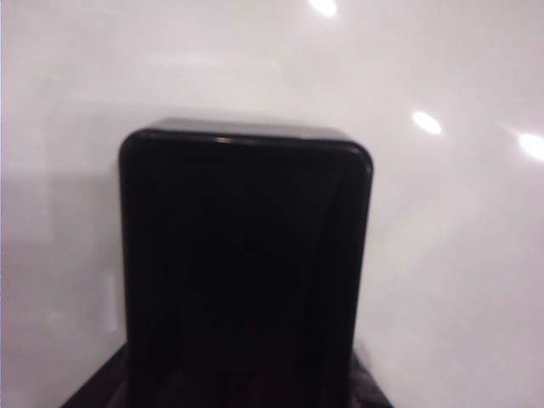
Measured from the camera, the black eraser @ (245,263) is 76 mm away.
Point (365,124) has a depth from the camera of 108 mm.
When point (14,86) and point (515,129) are compared by distance to the camera, the closer is point (14,86).
